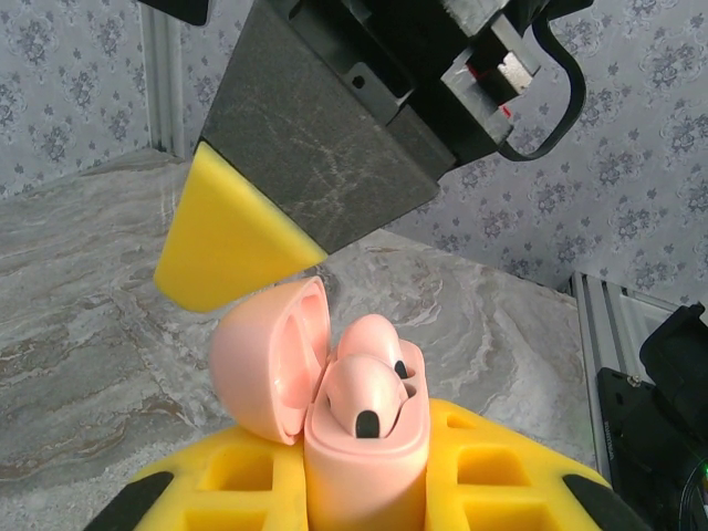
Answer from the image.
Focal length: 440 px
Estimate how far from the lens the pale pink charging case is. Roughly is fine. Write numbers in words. six centimetres
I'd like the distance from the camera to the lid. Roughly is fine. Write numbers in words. six centimetres
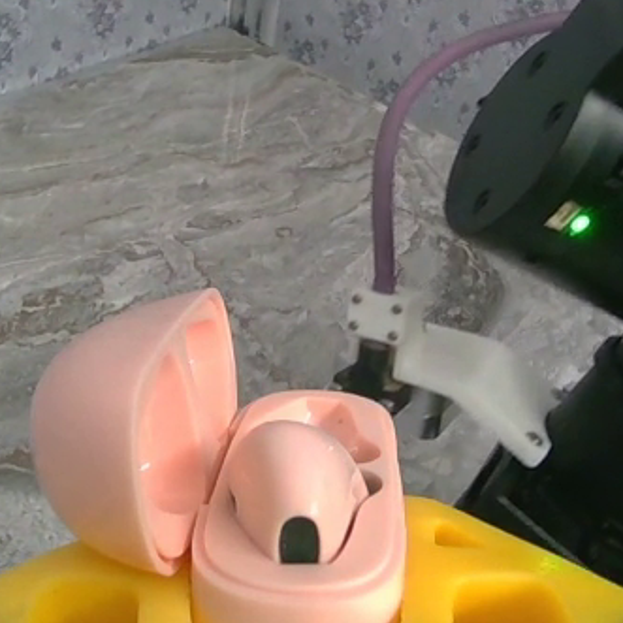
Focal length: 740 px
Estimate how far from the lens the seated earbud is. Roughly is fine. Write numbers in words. seven centimetres
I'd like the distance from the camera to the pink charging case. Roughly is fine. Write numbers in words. six centimetres
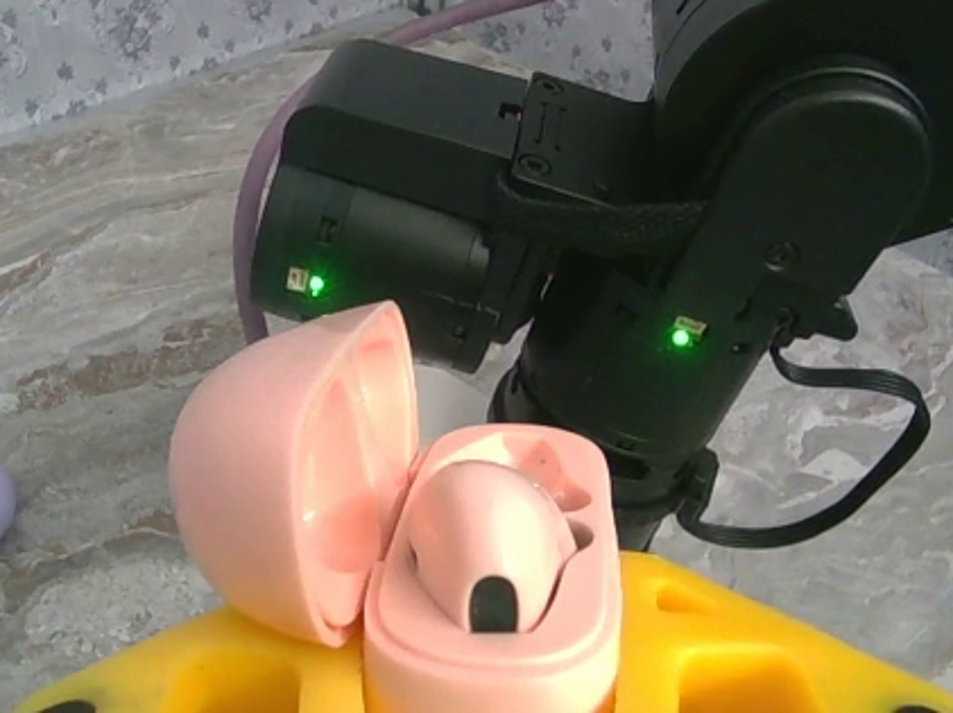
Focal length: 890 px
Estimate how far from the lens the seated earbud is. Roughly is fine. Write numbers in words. seven centimetres
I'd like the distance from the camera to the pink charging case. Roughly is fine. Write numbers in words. seven centimetres
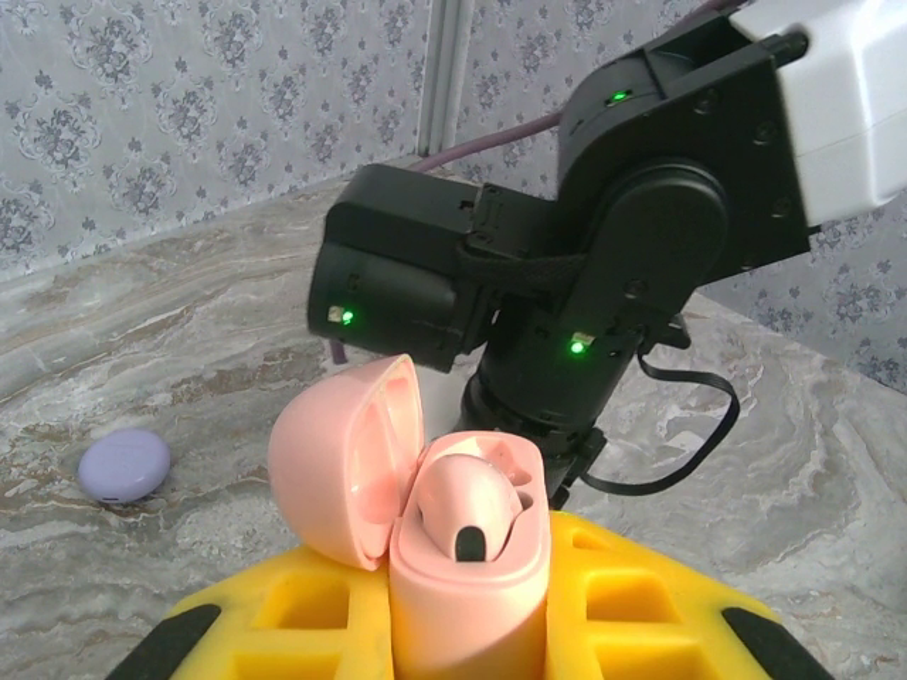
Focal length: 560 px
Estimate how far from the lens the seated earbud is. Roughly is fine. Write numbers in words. seven centimetres
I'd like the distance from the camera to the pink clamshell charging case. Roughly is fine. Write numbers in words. six centimetres
